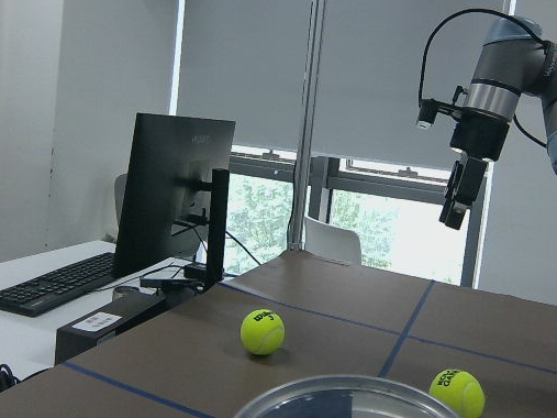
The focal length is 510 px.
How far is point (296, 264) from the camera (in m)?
1.29
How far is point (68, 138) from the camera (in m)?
2.10
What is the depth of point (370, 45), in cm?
243.2
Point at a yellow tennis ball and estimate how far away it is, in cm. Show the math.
Pixel: (263, 326)
Endpoints: (262, 309), (262, 354)
Span in the image = 354 - 309 = 45 px
Real span ≈ 6.5 cm
Distance from the camera = focal length * real span / span in the image = 510 * 6.5 / 45 = 73.7 cm
